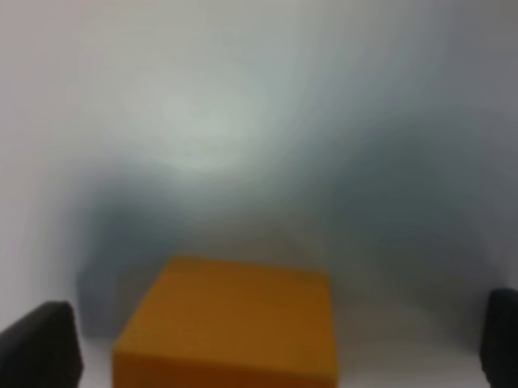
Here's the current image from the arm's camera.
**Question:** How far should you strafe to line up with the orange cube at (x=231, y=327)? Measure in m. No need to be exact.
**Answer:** 0.01 m to the left

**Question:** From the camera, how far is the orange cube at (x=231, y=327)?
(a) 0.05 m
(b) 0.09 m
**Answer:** b

